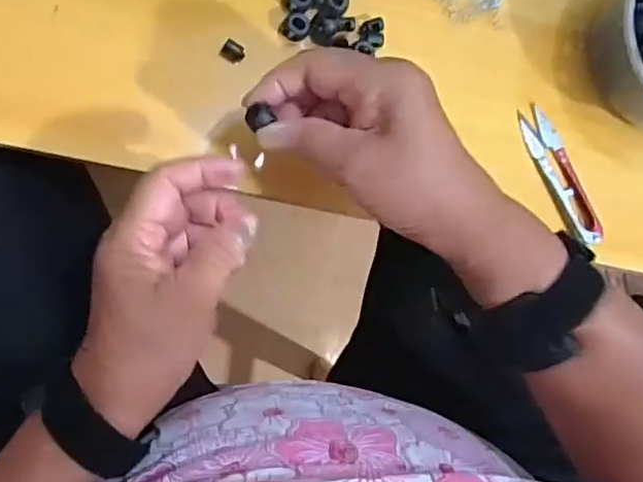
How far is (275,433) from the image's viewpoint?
12.60 inches

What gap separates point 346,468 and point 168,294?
0.397 feet

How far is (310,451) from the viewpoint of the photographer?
303 mm

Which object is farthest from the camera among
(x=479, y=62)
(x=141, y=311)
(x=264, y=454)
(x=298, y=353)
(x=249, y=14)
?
(x=298, y=353)

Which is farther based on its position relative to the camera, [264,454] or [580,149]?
[580,149]

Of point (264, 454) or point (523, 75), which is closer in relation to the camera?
point (264, 454)

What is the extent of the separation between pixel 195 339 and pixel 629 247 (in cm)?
34.7

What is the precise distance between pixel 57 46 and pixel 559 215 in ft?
1.157

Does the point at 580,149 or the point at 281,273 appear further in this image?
the point at 281,273

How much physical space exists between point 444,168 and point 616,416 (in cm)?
13.5

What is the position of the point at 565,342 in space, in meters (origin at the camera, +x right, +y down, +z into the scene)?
(0.109, 0.046, 0.298)

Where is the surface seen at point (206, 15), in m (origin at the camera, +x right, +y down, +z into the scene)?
(-0.076, -0.146, 0.377)

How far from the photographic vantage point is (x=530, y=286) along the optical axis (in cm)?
29.5

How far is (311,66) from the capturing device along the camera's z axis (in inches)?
12.04

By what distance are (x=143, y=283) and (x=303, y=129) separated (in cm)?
11.3

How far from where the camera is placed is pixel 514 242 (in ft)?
0.976

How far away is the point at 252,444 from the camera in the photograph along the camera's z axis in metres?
0.311

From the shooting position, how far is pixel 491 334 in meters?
0.325

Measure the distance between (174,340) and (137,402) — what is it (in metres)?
0.032

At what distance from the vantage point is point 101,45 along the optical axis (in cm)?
35.5

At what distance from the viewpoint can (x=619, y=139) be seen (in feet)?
1.515

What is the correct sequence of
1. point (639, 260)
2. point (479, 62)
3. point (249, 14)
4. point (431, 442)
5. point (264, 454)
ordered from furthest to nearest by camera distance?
point (639, 260) > point (479, 62) > point (249, 14) > point (431, 442) > point (264, 454)

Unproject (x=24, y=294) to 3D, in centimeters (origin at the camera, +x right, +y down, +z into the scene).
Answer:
(-20.3, 3.7, 38.1)
